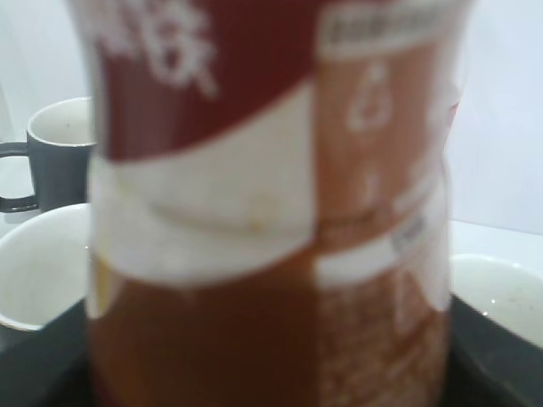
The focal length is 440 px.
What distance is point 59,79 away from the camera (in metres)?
0.395

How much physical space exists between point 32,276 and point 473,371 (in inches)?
7.49

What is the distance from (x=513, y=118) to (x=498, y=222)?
0.091m

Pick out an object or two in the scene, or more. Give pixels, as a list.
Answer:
- bottle (271,210)

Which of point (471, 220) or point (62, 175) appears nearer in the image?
point (62, 175)

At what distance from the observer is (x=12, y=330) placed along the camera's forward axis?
162mm

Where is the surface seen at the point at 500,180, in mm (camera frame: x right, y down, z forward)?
(184, -19, 352)

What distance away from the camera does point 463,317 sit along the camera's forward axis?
8.0 cm

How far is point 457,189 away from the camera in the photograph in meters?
0.366

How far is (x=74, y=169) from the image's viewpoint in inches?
10.04

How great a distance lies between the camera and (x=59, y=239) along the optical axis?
20.8cm

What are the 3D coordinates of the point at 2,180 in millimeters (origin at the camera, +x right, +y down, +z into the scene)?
(-214, -19, 350)

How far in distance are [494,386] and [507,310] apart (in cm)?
16.1

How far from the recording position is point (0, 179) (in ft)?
1.152

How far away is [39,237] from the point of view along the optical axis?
0.204m

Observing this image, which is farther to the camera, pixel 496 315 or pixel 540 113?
pixel 540 113

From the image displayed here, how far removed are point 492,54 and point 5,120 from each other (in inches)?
16.61

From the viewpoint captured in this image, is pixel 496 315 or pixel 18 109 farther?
pixel 18 109
